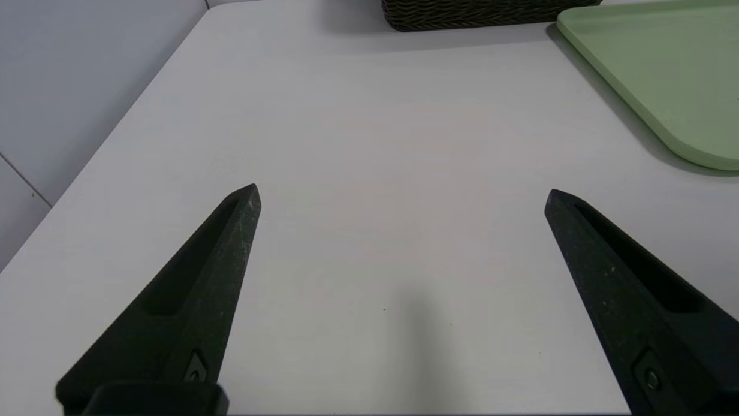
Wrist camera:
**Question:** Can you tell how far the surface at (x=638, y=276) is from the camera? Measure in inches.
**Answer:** 3.4

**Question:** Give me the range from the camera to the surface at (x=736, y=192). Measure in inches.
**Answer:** 9.0

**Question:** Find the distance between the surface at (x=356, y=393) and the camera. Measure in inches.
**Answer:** 6.5

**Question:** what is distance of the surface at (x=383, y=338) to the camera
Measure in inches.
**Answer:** 7.2

